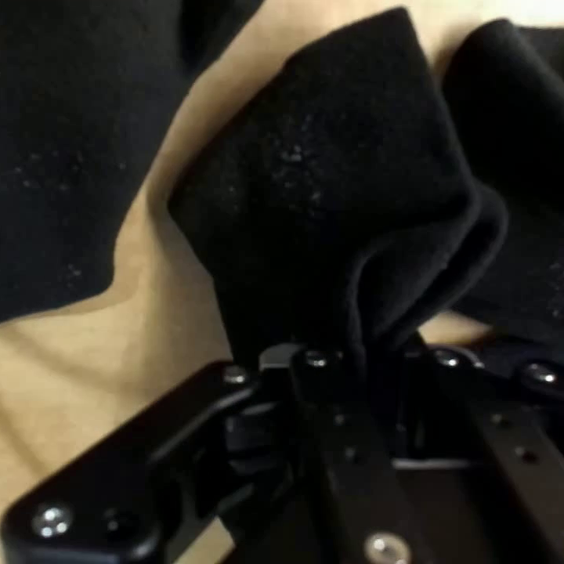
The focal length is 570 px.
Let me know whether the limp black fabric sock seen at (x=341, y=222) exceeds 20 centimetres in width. no
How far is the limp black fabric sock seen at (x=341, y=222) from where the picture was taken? approx. 13.7 centimetres
